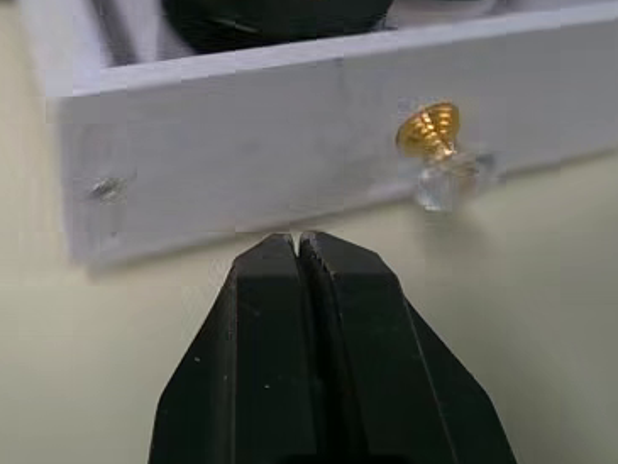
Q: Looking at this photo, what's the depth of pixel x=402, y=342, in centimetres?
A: That's 7.0 cm.
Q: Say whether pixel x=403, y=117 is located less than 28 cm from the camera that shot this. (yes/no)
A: Yes.
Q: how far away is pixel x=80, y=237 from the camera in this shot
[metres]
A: It's about 0.126 m away.
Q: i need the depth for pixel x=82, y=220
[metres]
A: 0.122 m.
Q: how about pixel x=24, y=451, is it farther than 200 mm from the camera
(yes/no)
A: No.
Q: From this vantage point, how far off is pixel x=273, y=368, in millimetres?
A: Estimated at 65 mm.
